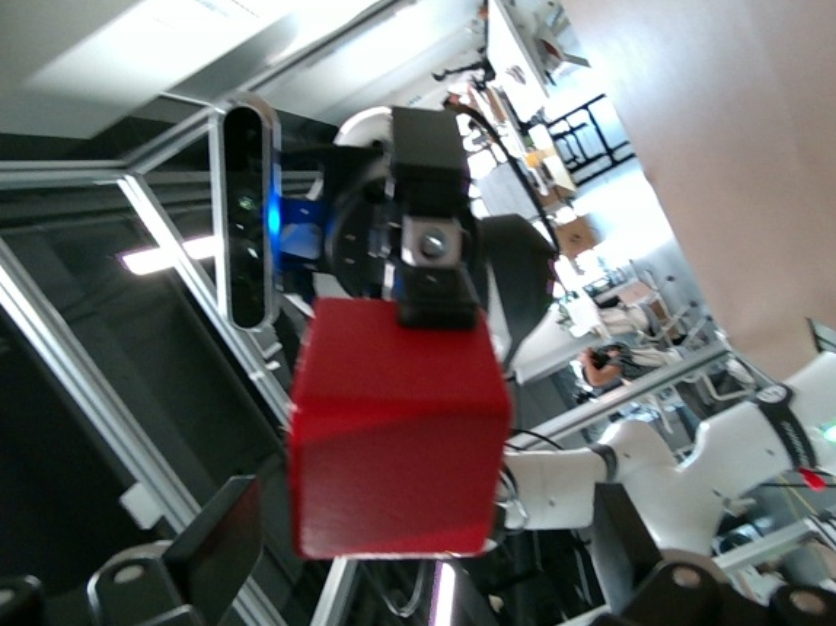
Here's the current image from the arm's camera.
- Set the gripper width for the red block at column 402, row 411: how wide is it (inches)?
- 2 inches
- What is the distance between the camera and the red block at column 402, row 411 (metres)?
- 0.14 metres
